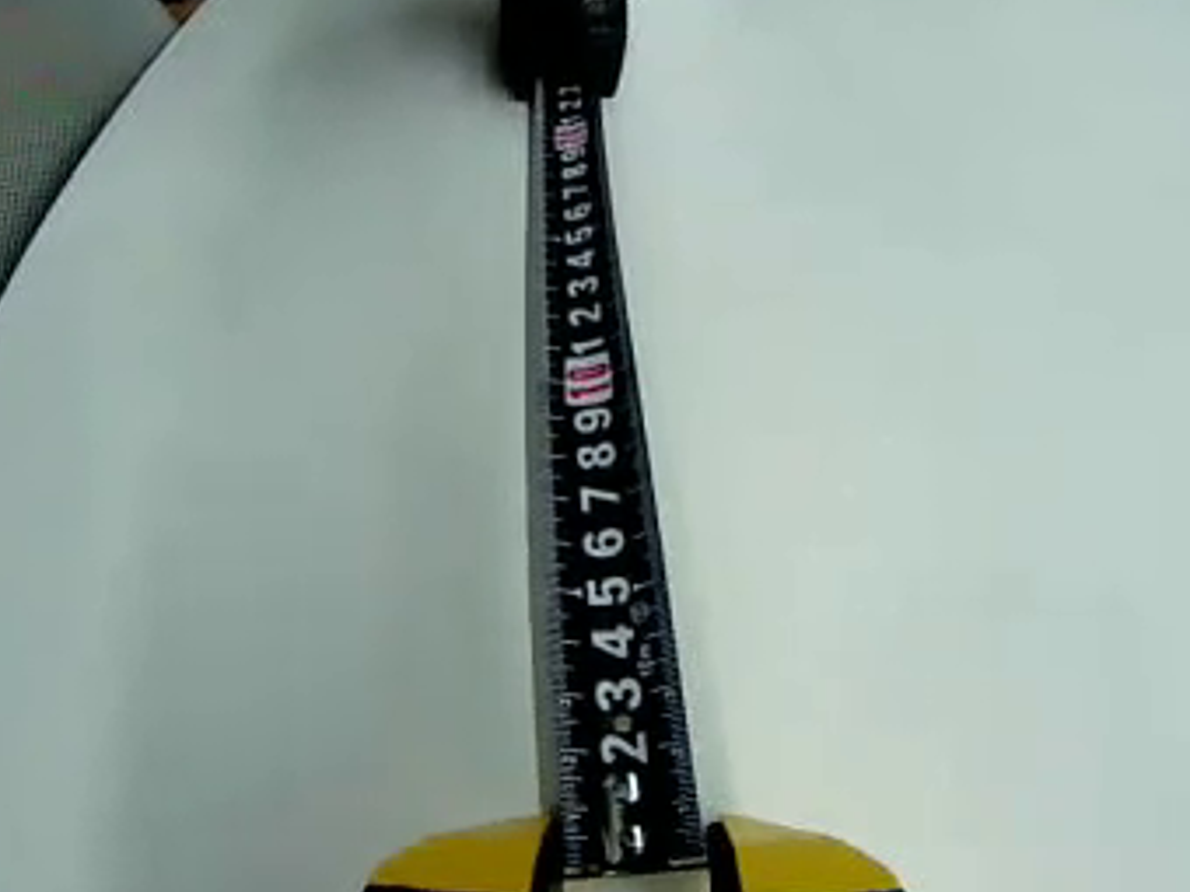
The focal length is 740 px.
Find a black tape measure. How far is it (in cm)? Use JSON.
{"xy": [631, 820], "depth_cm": 11.0}
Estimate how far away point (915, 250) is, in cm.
20.3
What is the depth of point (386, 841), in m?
0.126
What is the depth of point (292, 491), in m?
0.164
